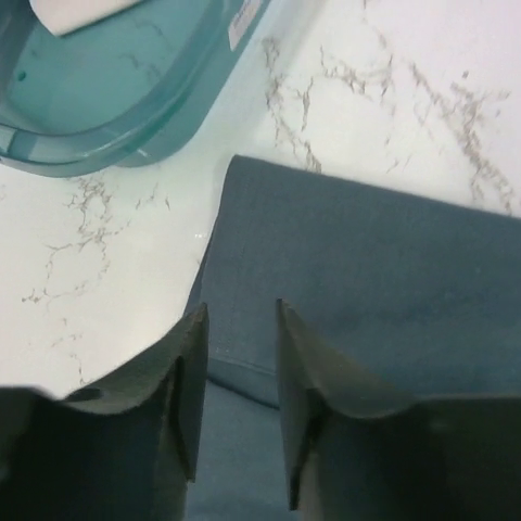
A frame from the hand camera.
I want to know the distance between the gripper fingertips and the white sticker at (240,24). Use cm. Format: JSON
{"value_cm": 19.3}

